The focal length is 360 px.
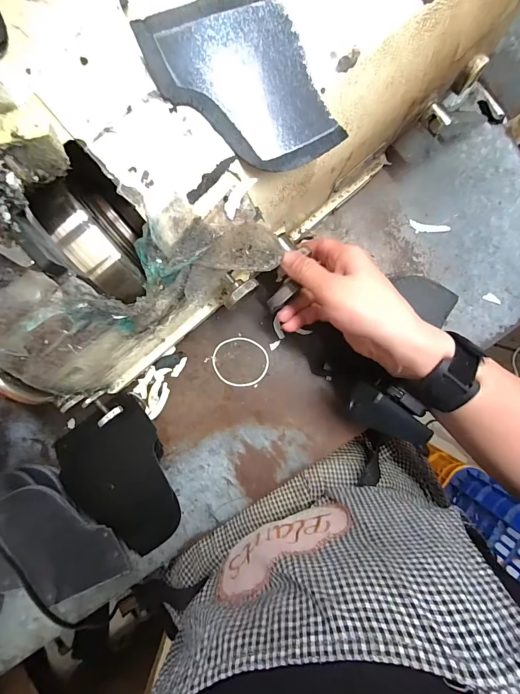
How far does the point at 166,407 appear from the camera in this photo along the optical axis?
361 millimetres

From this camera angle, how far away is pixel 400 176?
0.361m

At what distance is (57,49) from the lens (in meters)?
0.219

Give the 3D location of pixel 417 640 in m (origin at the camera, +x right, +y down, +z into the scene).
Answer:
(0.074, 0.139, 0.168)

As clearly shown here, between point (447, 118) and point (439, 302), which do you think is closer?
point (447, 118)

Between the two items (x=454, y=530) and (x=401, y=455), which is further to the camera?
(x=401, y=455)

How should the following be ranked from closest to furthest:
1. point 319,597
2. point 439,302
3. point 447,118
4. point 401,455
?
point 319,597 → point 447,118 → point 439,302 → point 401,455

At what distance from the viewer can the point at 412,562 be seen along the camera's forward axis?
20.9 cm

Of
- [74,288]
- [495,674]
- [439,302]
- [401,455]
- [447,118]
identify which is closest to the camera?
[495,674]

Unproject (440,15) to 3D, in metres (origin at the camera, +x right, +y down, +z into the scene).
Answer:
(0.118, -0.215, 0.231)

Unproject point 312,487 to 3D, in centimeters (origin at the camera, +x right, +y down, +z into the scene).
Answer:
(5.2, 14.0, 35.4)

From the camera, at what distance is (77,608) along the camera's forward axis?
1.168 feet

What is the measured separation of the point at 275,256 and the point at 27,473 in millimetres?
307

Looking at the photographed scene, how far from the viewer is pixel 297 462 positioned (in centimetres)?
36.3

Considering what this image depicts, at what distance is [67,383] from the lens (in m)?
0.257

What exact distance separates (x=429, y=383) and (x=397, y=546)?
11.0cm

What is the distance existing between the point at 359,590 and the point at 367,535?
5.4cm

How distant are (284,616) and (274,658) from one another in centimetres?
2.3

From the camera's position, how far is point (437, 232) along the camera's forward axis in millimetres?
360

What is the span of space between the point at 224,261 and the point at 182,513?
0.261m

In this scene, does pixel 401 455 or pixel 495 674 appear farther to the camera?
pixel 401 455

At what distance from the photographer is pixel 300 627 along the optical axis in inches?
7.56

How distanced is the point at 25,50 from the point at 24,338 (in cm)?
17.7
